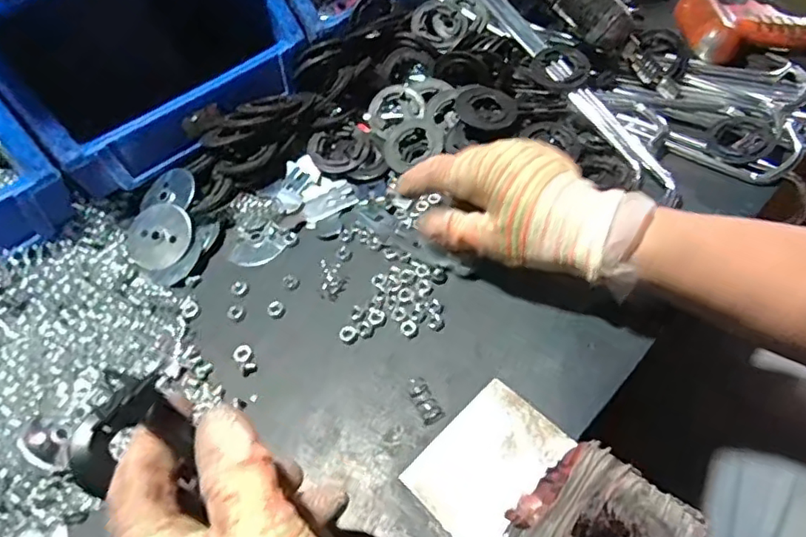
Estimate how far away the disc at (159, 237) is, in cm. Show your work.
Edges: (158, 203), (158, 272)
Real span ~ 4.9 cm
Span in the image = 272 - 203 = 69 px
Focal length ~ 570 px
Depth = focal length * real span / span in the image = 570 * 4.9 / 69 = 40.5 cm
